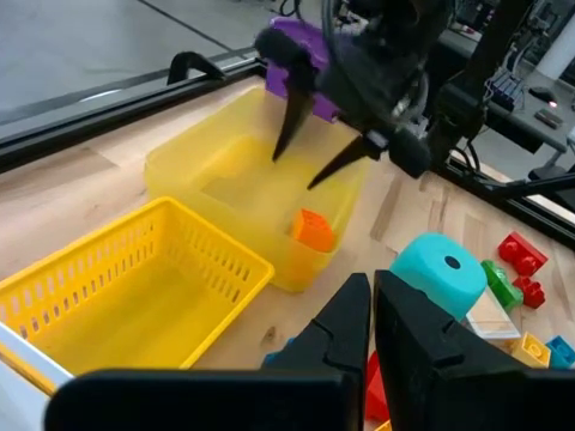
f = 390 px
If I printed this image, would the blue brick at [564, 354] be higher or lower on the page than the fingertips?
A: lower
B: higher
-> A
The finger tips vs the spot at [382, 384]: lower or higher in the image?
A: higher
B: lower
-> A
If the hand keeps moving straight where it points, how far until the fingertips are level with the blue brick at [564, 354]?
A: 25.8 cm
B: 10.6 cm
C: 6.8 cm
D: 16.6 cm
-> A
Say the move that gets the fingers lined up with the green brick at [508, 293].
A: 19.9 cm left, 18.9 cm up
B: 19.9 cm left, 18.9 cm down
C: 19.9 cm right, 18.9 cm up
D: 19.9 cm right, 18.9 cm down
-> D
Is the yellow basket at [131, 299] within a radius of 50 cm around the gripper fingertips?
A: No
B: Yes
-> B
